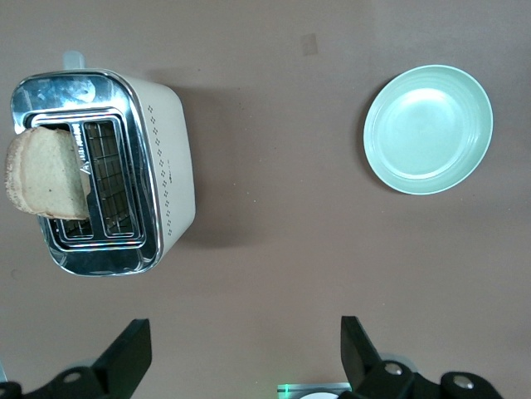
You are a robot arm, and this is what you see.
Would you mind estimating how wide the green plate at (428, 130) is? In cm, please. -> about 19.9 centimeters
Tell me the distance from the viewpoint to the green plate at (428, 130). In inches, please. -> about 20.4 inches
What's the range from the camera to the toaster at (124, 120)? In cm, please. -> about 35.8 centimeters
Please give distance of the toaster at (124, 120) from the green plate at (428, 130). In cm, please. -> about 45.1 centimeters
